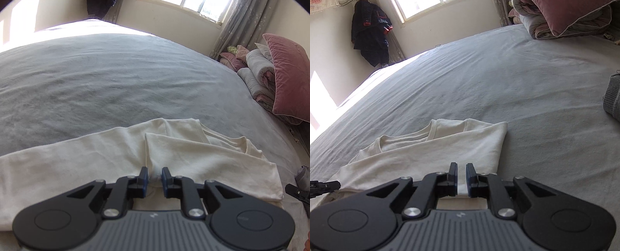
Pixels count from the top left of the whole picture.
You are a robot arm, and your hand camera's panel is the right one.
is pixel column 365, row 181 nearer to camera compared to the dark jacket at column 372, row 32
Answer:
Yes.
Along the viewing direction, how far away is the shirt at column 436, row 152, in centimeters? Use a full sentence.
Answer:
The camera sees the shirt at column 436, row 152 at a depth of 24.1 centimeters.
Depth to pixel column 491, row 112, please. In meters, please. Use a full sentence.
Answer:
In this image, the depth of pixel column 491, row 112 is roughly 0.292 meters.
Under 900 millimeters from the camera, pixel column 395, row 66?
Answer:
No.
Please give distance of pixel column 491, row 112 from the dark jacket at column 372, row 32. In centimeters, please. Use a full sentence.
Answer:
Going straight from pixel column 491, row 112 to the dark jacket at column 372, row 32 covers 232.0 centimeters.
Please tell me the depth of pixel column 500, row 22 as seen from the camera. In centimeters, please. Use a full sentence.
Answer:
The z-distance from the camera to pixel column 500, row 22 is 170.8 centimeters.
